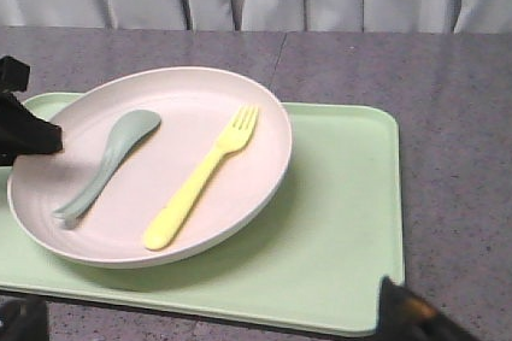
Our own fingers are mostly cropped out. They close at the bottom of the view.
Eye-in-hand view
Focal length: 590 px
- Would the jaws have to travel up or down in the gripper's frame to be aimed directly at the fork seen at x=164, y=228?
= down
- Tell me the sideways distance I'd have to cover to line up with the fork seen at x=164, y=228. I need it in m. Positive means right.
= -0.029
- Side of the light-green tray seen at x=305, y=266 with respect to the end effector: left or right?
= right
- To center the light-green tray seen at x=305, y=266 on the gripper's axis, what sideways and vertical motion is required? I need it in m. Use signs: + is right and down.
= 0.071, 0.134
